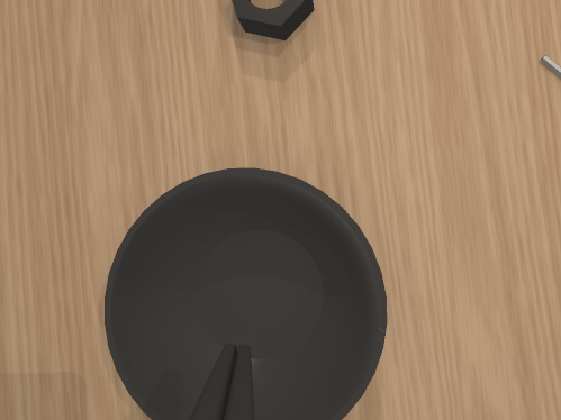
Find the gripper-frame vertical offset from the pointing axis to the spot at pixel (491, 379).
Down 9.5 cm.
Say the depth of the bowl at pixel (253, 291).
24.4 cm.
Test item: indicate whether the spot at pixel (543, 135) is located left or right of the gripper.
Right.
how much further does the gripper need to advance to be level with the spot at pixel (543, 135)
13.9 cm.
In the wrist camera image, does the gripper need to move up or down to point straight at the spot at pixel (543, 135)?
Up.
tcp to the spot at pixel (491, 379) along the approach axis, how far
8.5 cm.
